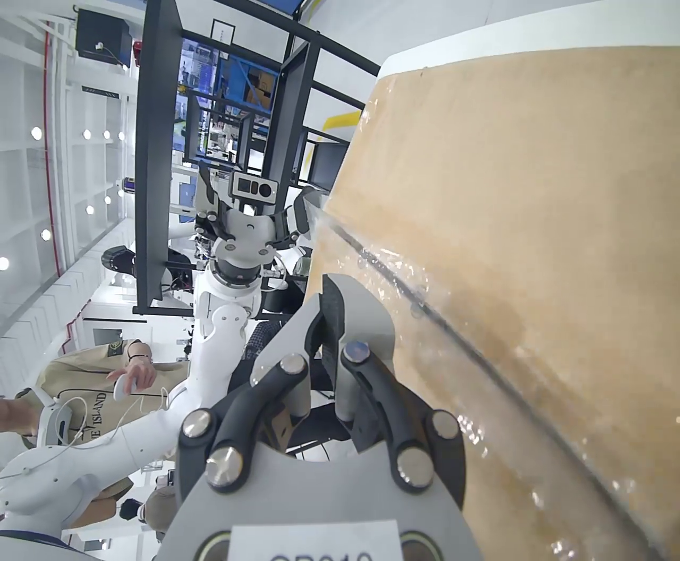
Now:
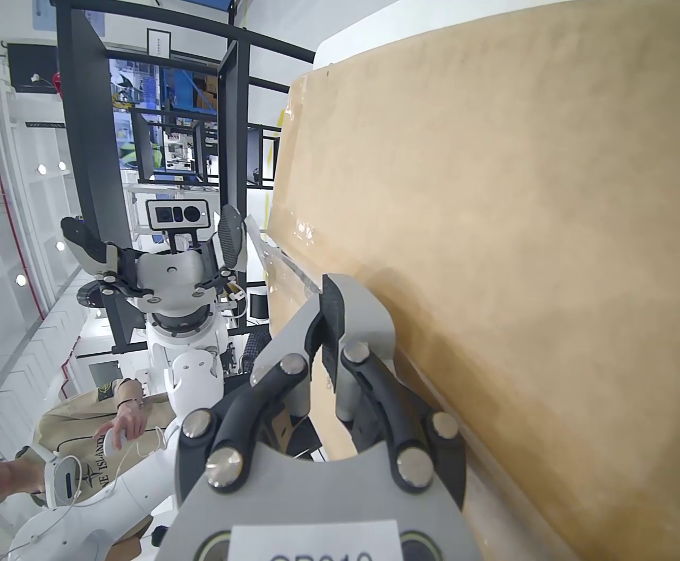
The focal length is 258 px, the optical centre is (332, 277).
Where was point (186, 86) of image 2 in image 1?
[240, 80]
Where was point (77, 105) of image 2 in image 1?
[151, 76]
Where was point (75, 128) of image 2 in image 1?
[145, 97]
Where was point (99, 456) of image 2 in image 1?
[96, 410]
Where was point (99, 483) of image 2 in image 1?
[90, 438]
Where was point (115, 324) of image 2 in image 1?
[141, 286]
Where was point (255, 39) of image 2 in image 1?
[326, 43]
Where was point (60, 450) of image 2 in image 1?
[60, 397]
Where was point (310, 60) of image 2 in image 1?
[374, 73]
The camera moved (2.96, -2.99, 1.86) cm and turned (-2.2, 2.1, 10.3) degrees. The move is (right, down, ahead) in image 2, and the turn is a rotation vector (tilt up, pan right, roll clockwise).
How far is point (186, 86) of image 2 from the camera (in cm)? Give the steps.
Same point in image 1: (240, 80)
Lens distortion: too large to triangulate
Depth ≈ 284.6 cm
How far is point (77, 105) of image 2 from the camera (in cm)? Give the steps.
Same point in image 1: (151, 76)
Lens distortion: too large to triangulate
Depth ≈ 46.8 cm
